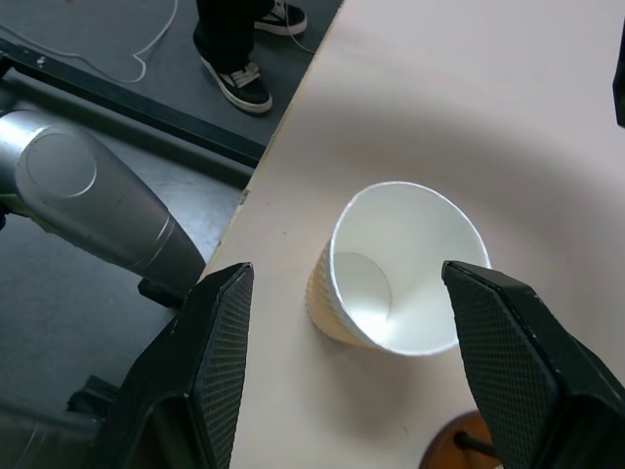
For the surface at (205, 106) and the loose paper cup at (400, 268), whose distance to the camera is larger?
The surface at (205, 106).
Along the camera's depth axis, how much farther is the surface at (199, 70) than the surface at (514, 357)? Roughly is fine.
Around 42 inches.
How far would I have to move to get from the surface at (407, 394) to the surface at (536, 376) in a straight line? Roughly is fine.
Around 7 inches.
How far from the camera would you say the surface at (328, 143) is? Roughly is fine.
Around 10 inches.
